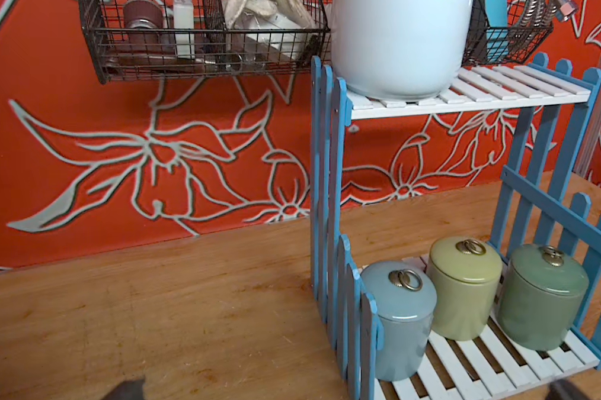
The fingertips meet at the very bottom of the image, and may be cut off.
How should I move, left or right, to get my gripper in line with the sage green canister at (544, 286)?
I'm going with right.
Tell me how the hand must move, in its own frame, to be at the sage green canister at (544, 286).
The gripper should go 21.7 cm right, 20.4 cm down and 26.4 cm forward.
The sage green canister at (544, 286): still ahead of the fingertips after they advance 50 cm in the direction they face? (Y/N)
N
